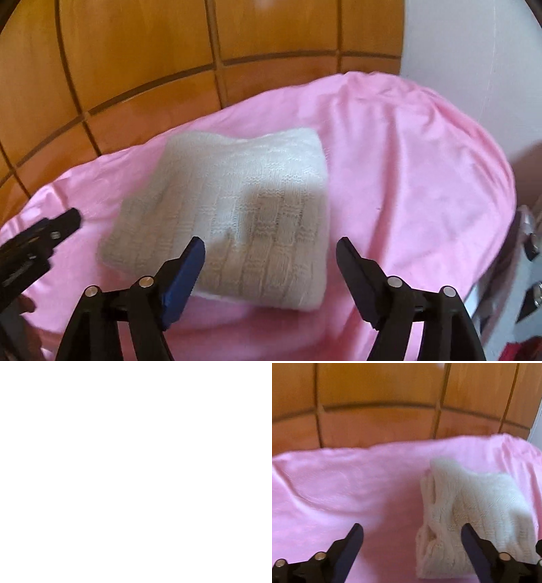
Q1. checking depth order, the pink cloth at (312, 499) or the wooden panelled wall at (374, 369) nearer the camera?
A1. Closer: the pink cloth

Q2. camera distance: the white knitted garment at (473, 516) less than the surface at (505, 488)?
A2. yep

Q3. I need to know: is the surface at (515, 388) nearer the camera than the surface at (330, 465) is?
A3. nope

